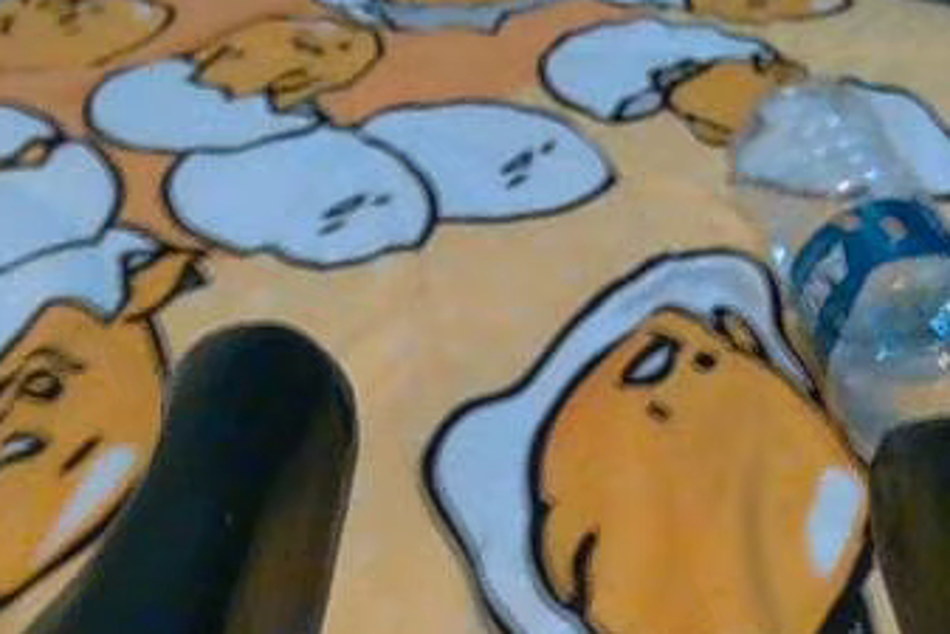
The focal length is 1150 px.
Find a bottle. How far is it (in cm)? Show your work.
Position in the image: (909, 331)
Edges: (798, 314), (947, 229)
Apparent size = √((947 - 798)² + (314 - 229)²) = 172 px
True size ≈ 5.7 cm
Depth = focal length · true size / apparent size = 1150 · 5.7 / 172 = 38.1 cm
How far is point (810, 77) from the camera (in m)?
0.601
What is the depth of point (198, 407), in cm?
9.1
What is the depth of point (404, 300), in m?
0.441
